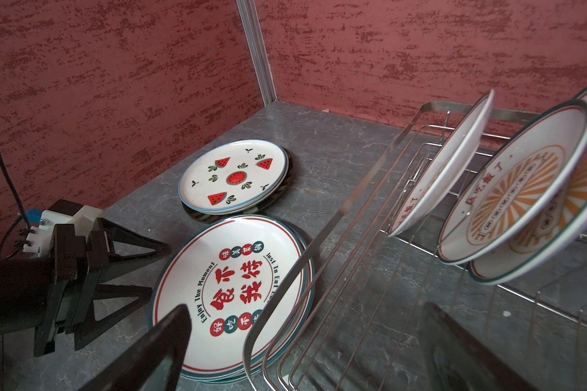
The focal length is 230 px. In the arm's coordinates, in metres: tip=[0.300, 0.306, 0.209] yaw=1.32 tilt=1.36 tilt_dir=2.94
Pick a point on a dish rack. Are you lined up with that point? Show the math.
Dish rack: pixel (555, 320)
Where the gripper would land, going straight down: below the image
Gap right in the image ≈ 0.225 m
Gap up in the image ≈ 0.059 m
Image right, in the arm's axes = (cos(yaw), sin(yaw)) = (cos(1.32), sin(1.32)) = (0.248, 0.969)
Image up, in the arm's axes = (-sin(yaw), cos(yaw)) = (-0.969, 0.248)
Move = gap right * image right + gap up * image up = 0.225 * (0.248, 0.969) + 0.059 * (-0.969, 0.248) = (-0.001, 0.233) m
Target = tip + move = (0.300, 0.306) + (-0.001, 0.233) = (0.299, 0.539) m
Distance to move = sqrt((-0.001)^2 + 0.233^2) = 0.233 m
Lined up (within 0.02 m)? 0.233 >= 0.02, so no
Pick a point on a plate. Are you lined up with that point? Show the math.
Plate: pixel (444, 170)
Where the gripper would land, going straight down: below the image
Gap right in the image ≈ 0.116 m
Gap up in the image ≈ 0.113 m
Image right, in the arm's axes = (cos(yaw), sin(yaw)) = (cos(1.32), sin(1.32)) = (0.248, 0.969)
Image up, in the arm's axes = (-sin(yaw), cos(yaw)) = (-0.969, 0.248)
Move = gap right * image right + gap up * image up = 0.116 * (0.248, 0.969) + 0.113 * (-0.969, 0.248) = (-0.081, 0.140) m
Target = tip + move = (0.300, 0.306) + (-0.081, 0.140) = (0.219, 0.446) m
Distance to move = sqrt((-0.081)^2 + 0.140^2) = 0.162 m
Lined up (within 0.02 m)? 0.162 >= 0.02, so no
